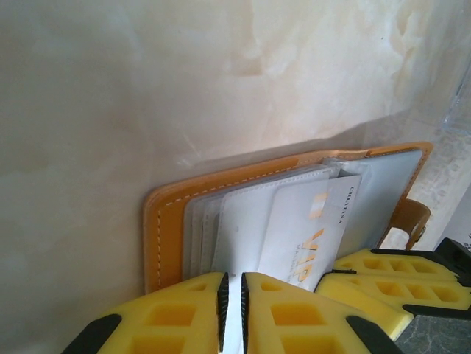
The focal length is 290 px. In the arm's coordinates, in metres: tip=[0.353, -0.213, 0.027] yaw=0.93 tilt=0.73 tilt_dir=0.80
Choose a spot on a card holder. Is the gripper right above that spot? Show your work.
Card holder: pixel (164, 206)
Going straight down, the gripper lands at: (227, 280)
Gap right in the picture ≈ -0.015 m
Gap up in the picture ≈ 0.034 m
Picture right, in the arm's axes = (cos(yaw), sin(yaw)) = (cos(0.93), sin(0.93)) = (0.598, 0.802)
Picture up, in the arm's axes = (-sin(yaw), cos(yaw)) = (-0.802, 0.598)
Move = gap right × picture right + gap up × picture up = -0.015 × (0.598, 0.802) + 0.034 × (-0.802, 0.598) = (-0.036, 0.008) m
New position = tip + move = (0.353, -0.213) + (-0.036, 0.008) = (0.317, -0.205) m
Length of the move = √((-0.036)² + 0.008²) = 0.037 m
Lined up (within 0.02 m)? 0.037 ≥ 0.02, so no
